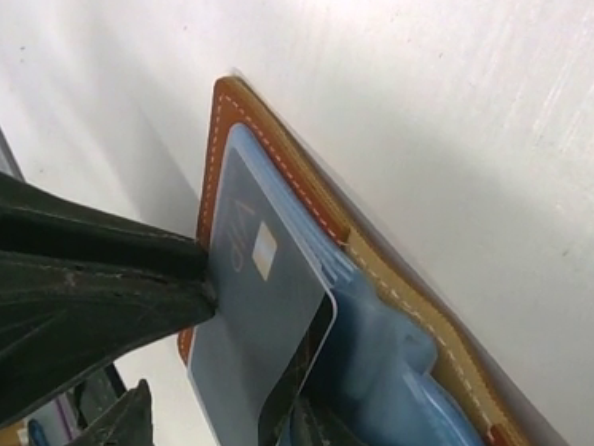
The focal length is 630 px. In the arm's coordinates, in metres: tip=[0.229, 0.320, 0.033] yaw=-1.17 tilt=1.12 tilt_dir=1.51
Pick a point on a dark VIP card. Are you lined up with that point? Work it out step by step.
Dark VIP card: at (254, 351)
Where the gripper would land, going straight down: (259, 389)
Error right in the image ≈ -0.003 m
Error up in the image ≈ 0.010 m
Image right, in the arm's axes = (cos(yaw), sin(yaw)) = (cos(-1.17), sin(-1.17)) = (0.390, -0.921)
Image up, in the arm's axes = (-sin(yaw), cos(yaw)) = (0.921, 0.390)
Move = error right · image right + error up · image up = -0.003 · (0.390, -0.921) + 0.010 · (0.921, 0.390) = (0.008, 0.007) m
Goal = tip + move = (0.229, 0.320) + (0.008, 0.007) = (0.237, 0.327) m
Length of the move = √(0.008² + 0.007²) = 0.011 m
Lined up (within 0.02 m)? 0.011 < 0.02, so yes
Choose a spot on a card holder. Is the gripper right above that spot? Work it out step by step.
Card holder: at (459, 371)
Where the gripper would land, going straight down: (259, 389)
Error right in the image ≈ 0.053 m
Error up in the image ≈ 0.031 m
Image right, in the arm's axes = (cos(yaw), sin(yaw)) = (cos(-1.17), sin(-1.17)) = (0.390, -0.921)
Image up, in the arm's axes = (-sin(yaw), cos(yaw)) = (0.921, 0.390)
Move = error right · image right + error up · image up = 0.053 · (0.390, -0.921) + 0.031 · (0.921, 0.390) = (0.049, -0.037) m
Goal = tip + move = (0.229, 0.320) + (0.049, -0.037) = (0.278, 0.283) m
Length of the move = √(0.049² + (-0.037)²) = 0.061 m
Lined up (within 0.02 m)? 0.061 ≥ 0.02, so no
